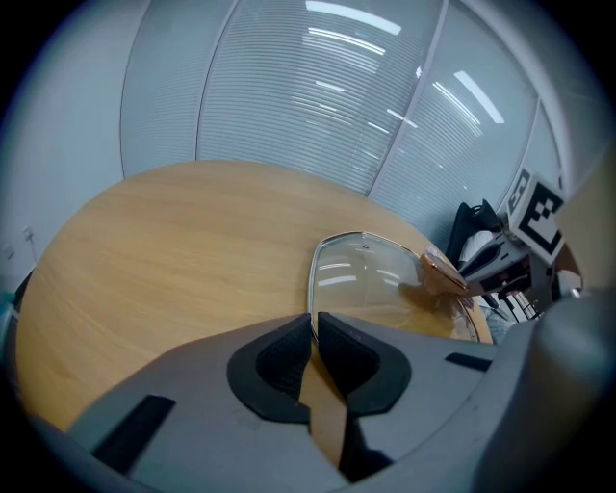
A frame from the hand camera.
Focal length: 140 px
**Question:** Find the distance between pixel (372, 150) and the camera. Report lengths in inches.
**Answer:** 23.8 inches

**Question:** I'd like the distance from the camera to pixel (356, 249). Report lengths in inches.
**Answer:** 9.3 inches

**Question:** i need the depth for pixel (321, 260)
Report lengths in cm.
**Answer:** 18.7 centimetres

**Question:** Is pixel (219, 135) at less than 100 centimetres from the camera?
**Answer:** Yes

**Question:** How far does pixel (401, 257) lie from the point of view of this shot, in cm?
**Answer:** 27.1 centimetres

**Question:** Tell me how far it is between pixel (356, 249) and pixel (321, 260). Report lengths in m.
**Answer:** 0.081 metres

